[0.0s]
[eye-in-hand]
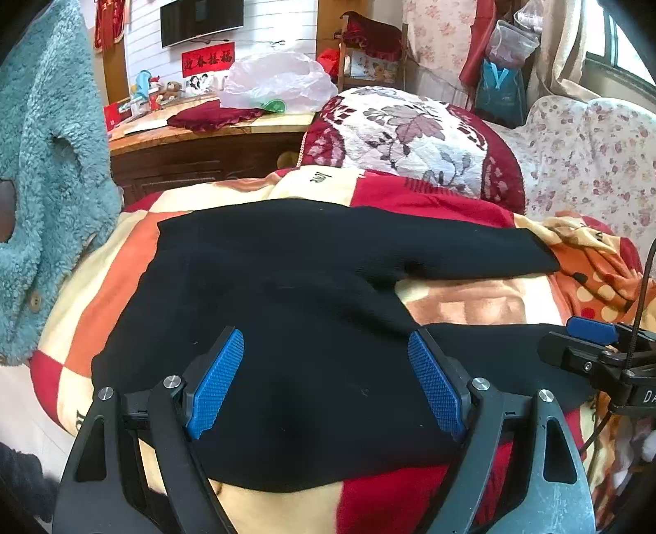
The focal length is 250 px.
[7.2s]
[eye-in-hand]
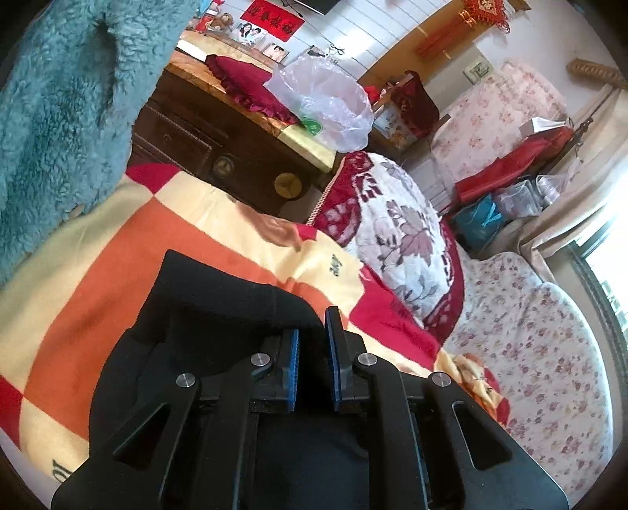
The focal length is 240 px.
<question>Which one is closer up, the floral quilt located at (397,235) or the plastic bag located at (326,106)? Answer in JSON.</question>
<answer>{"estimate": "floral quilt"}</answer>
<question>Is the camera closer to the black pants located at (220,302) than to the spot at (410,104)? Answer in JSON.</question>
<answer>{"estimate": true}</answer>
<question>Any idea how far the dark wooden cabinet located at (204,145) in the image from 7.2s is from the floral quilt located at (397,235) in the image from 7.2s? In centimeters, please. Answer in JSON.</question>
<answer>{"estimate_cm": 58.3}</answer>
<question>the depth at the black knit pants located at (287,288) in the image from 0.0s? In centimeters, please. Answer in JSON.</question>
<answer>{"estimate_cm": 18.1}</answer>
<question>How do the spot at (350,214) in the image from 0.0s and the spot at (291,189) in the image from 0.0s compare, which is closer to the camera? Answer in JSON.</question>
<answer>{"estimate": "spot at (350,214) in the image from 0.0s"}</answer>
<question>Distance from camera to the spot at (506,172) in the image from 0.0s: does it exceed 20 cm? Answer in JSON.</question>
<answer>{"estimate": true}</answer>
